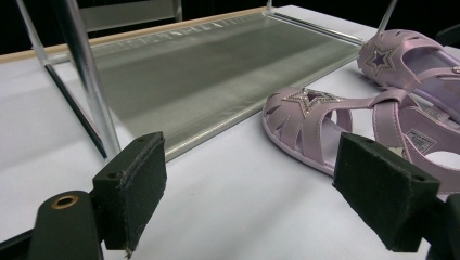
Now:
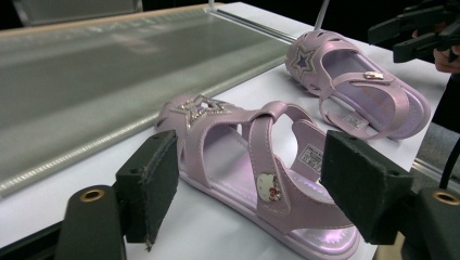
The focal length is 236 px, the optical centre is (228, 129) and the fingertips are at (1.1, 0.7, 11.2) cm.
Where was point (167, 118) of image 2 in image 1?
[280, 106]
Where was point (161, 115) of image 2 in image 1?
[269, 104]
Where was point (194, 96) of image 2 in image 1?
[301, 88]
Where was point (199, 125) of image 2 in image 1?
[315, 110]
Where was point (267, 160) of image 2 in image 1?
[394, 136]
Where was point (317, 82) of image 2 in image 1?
[396, 78]
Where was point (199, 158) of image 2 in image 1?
[317, 138]
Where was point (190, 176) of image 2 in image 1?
[305, 154]
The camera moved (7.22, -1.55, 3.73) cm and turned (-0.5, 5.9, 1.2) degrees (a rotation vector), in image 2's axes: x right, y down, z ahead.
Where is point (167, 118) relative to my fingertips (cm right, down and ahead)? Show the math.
In image 1: (280, 106)
Lens distortion: small
Corrected for the turn = (280, 106) rotated by (0.5, -5.9, -1.2) degrees = (255, 104)
Shift in x = 255 − 167 = 88 px
Pixels from centre = 255 − 228 = 27 px
Depth = (focal length × move right − pixels from centre × move ahead) / shift = (236 × 7.22 − 27 × 3.73) / 88 = (1703.92 − 100.71) / 88 = 1603.21 / 88 = 18.2 cm
Right of the camera = (x − centre x) × depth / focal length = (167 − 228) × 18.2 / 236 = -4.7 cm
Down from the camera = (y − centre y) × depth / focal length = (118 − 129) × 18.2 / 236 = -0.8 cm
Offset = (right, down, depth) − fingertips = (-4.7, -0.8, 18.2) − (1.1, 0.7, 11.2) = (-5.8, -1.5, 7.0) cm
If I closed now, would that point be between the fingertips? no
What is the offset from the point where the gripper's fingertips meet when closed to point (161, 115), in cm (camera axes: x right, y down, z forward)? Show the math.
In image 1: (269, 104)
Lens distortion: small
Corrected for the turn = (269, 104) rotated by (0.5, -5.9, -1.2) degrees = (244, 102)
Shift in x = 244 − 161 = 83 px
Pixels from centre = 244 − 228 = 16 px
Depth = (focal length × move right − pixels from centre × move ahead) / shift = (236 × 7.22 − 16 × 3.73) / 83 = (1703.92 − 59.68) / 83 = 1644.24 / 83 = 19.8 cm
Right of the camera = (x − centre x) × depth / focal length = (161 − 228) × 19.8 / 236 = -5.6 cm
Down from the camera = (y − centre y) × depth / focal length = (115 − 129) × 19.8 / 236 = -1.2 cm
Offset = (right, down, depth) − fingertips = (-5.6, -1.2, 19.8) − (1.1, 0.7, 11.2) = (-6.7, -1.9, 8.6) cm
If I closed now, would that point be between the fingertips? no
